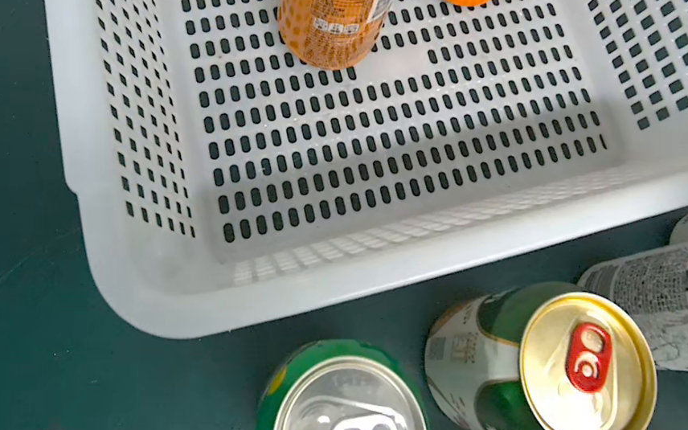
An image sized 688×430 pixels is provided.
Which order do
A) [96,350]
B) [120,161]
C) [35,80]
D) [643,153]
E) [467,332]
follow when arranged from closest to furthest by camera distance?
[120,161] → [467,332] → [96,350] → [35,80] → [643,153]

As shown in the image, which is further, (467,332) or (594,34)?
(594,34)

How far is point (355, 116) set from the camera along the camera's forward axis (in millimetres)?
338

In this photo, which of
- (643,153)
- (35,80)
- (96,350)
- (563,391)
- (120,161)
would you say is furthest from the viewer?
(643,153)

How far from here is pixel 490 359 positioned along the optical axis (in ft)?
0.72

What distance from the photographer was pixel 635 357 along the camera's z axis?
0.22 m

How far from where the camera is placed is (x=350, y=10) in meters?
0.27

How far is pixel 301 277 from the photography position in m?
0.21

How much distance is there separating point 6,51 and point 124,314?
21.6 cm

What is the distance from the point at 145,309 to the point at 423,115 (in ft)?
0.69

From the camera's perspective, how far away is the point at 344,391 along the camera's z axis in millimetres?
199

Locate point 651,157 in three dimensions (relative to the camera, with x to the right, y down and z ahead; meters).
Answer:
(0.189, -0.035, 0.335)

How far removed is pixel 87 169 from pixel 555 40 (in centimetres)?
30.9

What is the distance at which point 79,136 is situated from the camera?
21.0 cm

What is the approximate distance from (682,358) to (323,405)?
6.88 inches

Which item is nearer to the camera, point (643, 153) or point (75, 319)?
point (75, 319)

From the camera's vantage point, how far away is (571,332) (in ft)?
0.70

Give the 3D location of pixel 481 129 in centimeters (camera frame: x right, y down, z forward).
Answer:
(8.8, -5.3, 34.7)

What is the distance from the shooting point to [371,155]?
334 millimetres

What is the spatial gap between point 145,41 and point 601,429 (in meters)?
0.27

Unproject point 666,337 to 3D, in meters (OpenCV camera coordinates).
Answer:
(0.148, 0.051, 0.257)

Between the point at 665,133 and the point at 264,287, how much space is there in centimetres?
26.6

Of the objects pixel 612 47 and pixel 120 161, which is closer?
pixel 120 161
